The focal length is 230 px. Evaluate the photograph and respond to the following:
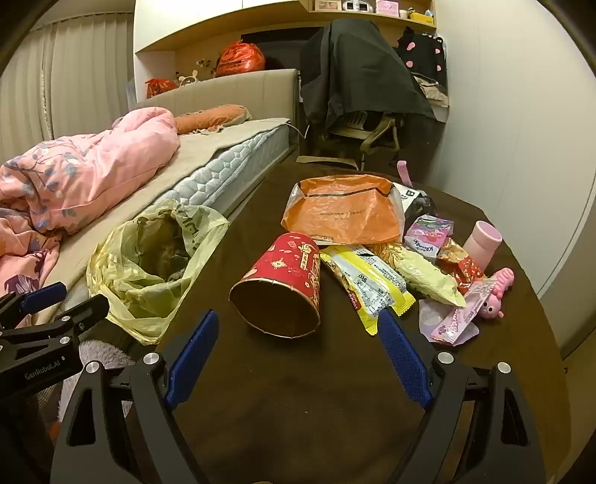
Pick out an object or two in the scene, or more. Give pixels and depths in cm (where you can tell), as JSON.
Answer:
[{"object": "bed", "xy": [224, 164], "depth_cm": 63.1}, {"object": "empty red cup", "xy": [283, 287]}]

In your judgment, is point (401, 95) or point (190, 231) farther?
point (401, 95)

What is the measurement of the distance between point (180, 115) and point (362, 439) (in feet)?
6.16

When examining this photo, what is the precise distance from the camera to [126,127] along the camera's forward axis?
676 millimetres

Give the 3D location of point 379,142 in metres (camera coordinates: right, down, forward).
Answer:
(0.430, -0.571, 1.076)

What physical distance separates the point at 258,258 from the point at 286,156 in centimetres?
108.8

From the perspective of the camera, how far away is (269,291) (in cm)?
23.1

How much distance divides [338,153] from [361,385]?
1651 mm

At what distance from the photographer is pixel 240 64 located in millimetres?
1115

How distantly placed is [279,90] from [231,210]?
2.981 ft

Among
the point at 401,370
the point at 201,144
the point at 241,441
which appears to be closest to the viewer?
the point at 401,370

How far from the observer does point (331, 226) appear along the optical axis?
0.28 m

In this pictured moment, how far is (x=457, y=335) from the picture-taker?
0.17 metres

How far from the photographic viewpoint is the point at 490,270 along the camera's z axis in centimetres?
27.3

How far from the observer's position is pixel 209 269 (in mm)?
251

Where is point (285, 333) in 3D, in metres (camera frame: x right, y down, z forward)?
(-0.011, 0.074, 0.194)

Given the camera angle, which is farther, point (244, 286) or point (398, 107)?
point (398, 107)

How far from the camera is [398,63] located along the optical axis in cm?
71.6
